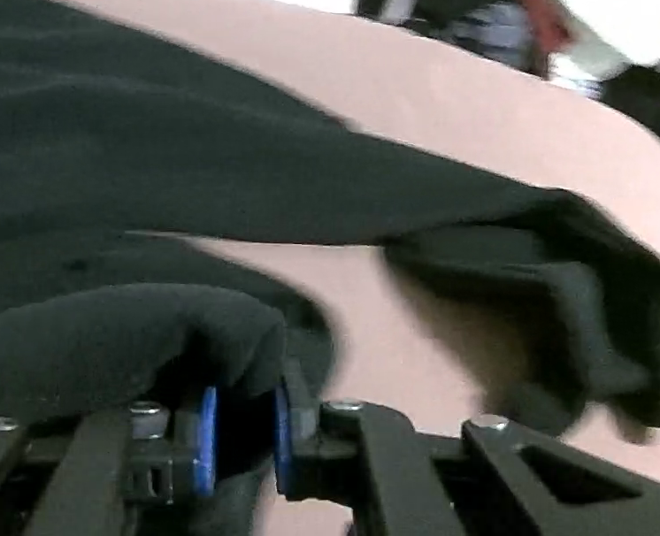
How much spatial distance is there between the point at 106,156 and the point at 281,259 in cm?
13.6

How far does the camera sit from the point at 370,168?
0.491 m

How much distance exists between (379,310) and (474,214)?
0.402 ft

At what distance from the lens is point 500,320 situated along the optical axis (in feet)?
1.529

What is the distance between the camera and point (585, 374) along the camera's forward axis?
0.414m

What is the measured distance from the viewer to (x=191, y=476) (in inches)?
4.02

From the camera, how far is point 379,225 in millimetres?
475

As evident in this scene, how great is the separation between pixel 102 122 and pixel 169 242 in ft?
0.357

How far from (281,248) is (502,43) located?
34.02 inches

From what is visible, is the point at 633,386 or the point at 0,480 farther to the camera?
the point at 633,386

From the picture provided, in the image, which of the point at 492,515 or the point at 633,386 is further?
the point at 633,386

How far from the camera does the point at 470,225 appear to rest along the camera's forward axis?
1.641 ft

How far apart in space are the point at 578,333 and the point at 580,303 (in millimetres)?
23

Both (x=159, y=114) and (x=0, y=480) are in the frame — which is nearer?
(x=0, y=480)

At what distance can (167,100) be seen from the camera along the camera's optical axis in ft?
1.459

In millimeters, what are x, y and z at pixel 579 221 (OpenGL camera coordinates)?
(199, 36, -499)

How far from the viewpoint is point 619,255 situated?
1.579ft

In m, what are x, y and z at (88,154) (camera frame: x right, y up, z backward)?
(-0.159, 0.076, -0.417)

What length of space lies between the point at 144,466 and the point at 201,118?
38.6 cm

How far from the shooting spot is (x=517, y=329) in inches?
18.24

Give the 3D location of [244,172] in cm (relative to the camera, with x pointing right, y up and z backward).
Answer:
(-5.9, 6.7, -45.5)
